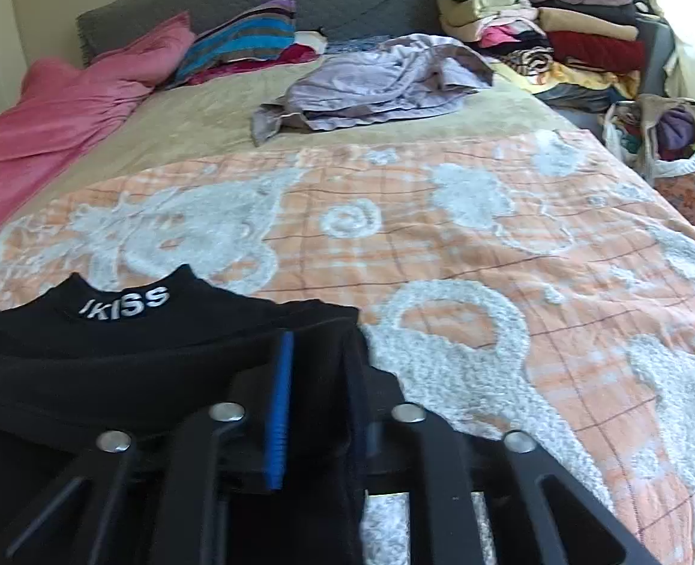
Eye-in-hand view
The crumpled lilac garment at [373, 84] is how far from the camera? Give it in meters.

0.635

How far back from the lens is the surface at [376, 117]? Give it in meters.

0.612

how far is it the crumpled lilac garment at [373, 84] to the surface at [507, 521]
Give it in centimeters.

71.8

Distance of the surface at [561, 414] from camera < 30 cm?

Yes

